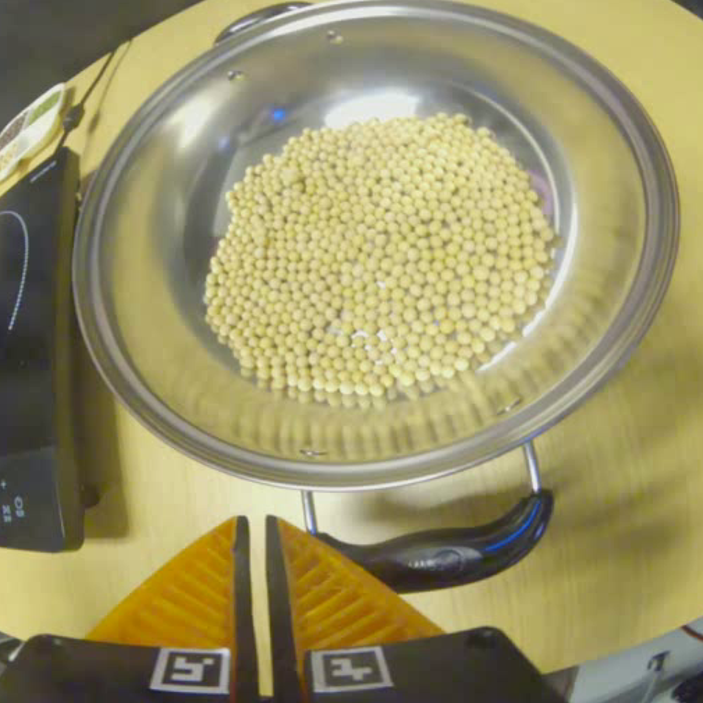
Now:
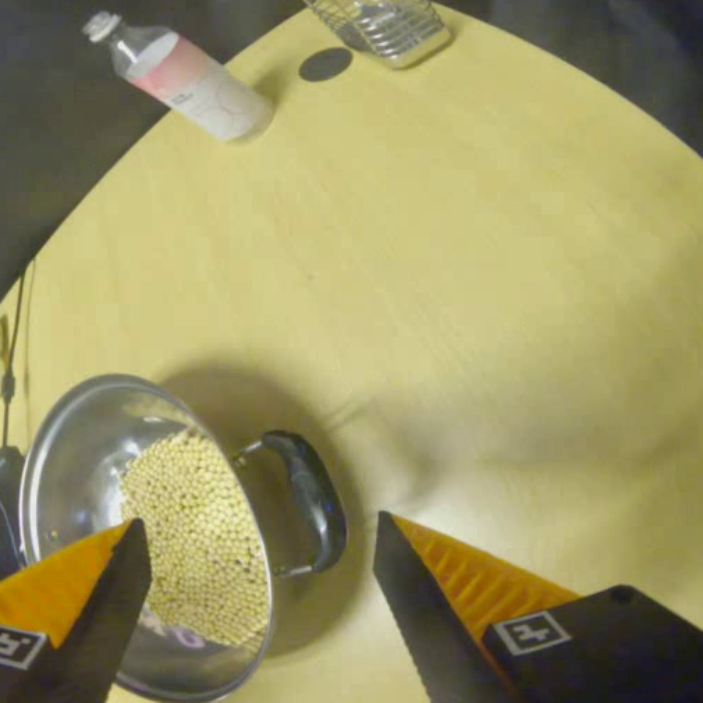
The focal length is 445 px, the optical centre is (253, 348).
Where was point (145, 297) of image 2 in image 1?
hidden
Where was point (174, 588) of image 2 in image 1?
[318, 268]
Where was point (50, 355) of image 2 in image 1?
[141, 95]
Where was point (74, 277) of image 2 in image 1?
[197, 38]
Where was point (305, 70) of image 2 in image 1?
out of view
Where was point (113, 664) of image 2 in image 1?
on the gripper
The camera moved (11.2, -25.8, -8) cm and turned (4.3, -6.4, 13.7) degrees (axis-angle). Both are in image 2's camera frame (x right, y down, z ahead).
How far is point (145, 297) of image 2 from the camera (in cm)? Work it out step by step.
Match in image 1: hidden, so can't triangulate
Estimated depth ~ 41.7 cm
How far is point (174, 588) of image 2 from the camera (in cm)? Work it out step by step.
Match in image 1: (318, 268)
Lens distortion: too large to triangulate
Estimated depth ~ 30.6 cm
